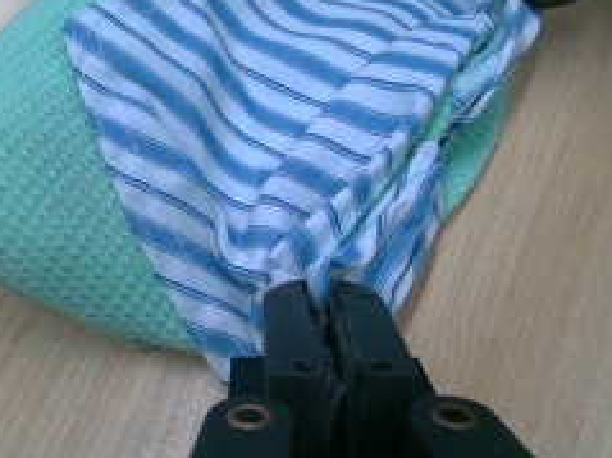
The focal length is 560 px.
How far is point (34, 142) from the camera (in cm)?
11.6
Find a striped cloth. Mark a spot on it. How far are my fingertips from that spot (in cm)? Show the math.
Where the fingertips would meet: at (309, 328), depth ≈ 11.2 cm
Striped cloth: at (267, 93), depth ≈ 13.3 cm
Ahead = object depth - fingertip depth = 13.3 - 11.2 = 2.1 cm
Right of the fingertips ≈ -0.8 cm
Down from the fingertips ≈ -5.5 cm
Total distance = √(ahead² + right² + down²) = √(2.1² + (-0.8)² + (-5.5)²) = 5.9 cm
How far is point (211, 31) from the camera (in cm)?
12.8
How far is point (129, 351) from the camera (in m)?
0.12
